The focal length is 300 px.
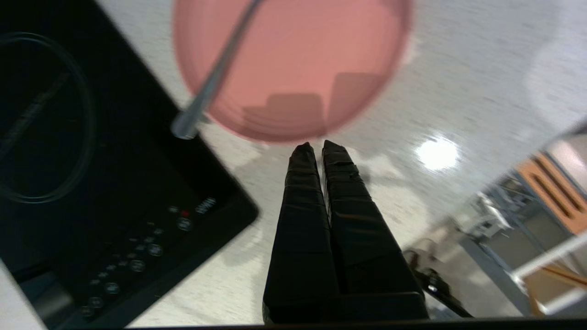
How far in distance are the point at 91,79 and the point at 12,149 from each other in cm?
13.7

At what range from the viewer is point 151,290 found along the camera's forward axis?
31.7 centimetres

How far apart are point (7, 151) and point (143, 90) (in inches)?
7.72

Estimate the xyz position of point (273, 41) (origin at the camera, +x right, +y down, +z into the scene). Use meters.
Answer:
(-0.017, -0.114, 0.260)

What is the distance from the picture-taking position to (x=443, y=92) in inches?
9.40

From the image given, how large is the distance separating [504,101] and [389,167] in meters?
0.101

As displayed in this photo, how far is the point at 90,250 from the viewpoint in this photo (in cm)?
32.9

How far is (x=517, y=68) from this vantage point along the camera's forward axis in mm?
225

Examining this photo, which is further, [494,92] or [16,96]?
[16,96]

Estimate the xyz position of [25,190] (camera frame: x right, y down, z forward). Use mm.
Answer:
(-312, 24, 342)

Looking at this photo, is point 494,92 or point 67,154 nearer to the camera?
point 494,92

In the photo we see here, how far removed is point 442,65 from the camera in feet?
0.779

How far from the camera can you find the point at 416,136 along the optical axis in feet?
0.807

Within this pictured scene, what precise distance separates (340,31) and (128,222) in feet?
0.927

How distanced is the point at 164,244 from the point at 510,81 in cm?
34.4

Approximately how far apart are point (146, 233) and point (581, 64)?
406mm

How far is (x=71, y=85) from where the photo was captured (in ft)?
1.034

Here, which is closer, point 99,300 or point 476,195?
point 476,195

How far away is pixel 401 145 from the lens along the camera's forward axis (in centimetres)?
24.9

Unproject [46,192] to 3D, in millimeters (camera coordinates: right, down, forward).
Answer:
(-282, 26, 336)

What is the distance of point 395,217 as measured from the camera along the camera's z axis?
255 mm
